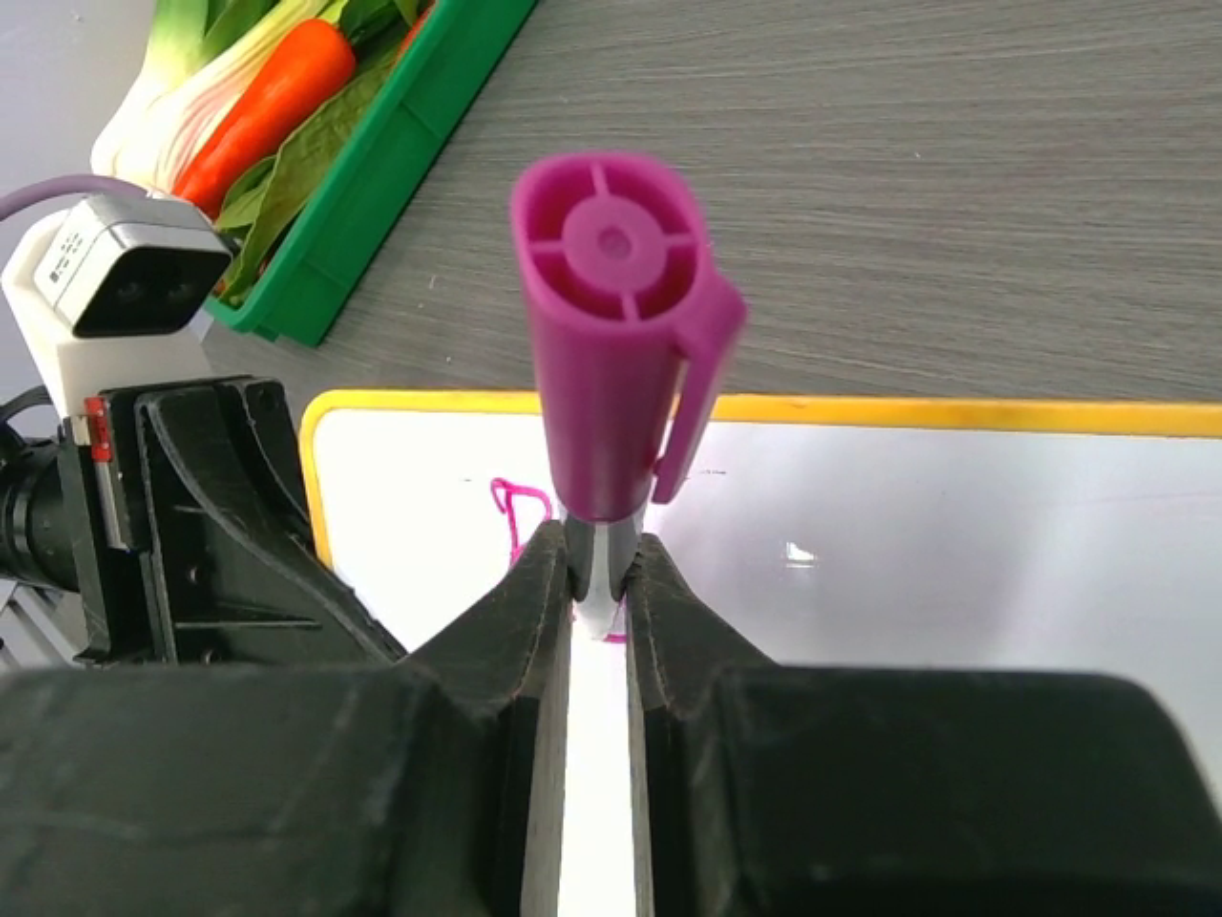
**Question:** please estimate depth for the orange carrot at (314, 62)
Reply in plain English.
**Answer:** Depth: 0.478 m.

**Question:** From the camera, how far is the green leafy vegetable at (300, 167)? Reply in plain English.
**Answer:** The depth is 0.489 m.

